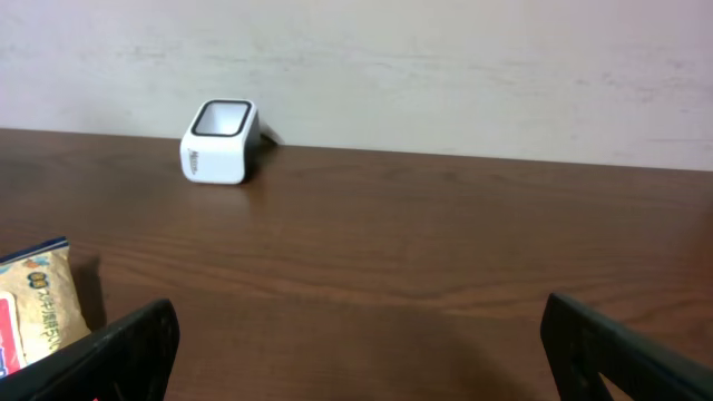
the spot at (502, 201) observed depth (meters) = 0.477
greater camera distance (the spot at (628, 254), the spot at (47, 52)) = spot at (47, 52)
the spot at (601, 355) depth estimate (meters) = 0.074
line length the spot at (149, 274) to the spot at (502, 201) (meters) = 0.421
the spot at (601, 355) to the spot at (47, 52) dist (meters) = 0.803
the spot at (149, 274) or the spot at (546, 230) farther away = spot at (546, 230)
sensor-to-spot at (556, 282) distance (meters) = 0.345
